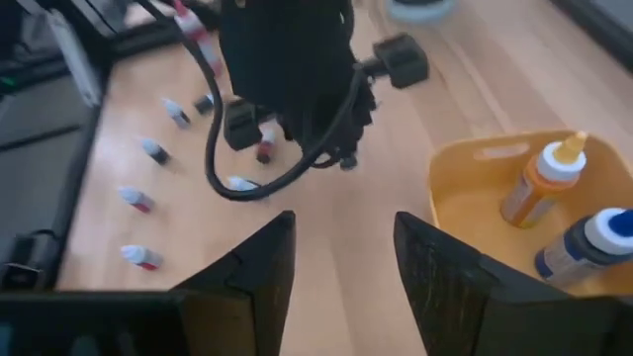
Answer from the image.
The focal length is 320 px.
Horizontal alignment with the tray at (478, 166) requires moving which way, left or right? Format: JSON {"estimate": "right"}
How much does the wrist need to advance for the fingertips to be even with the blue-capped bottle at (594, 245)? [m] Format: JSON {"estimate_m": 0.085}
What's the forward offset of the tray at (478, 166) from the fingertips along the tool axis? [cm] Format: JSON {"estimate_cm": 18.7}
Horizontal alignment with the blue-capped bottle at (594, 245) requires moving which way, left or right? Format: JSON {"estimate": "right"}
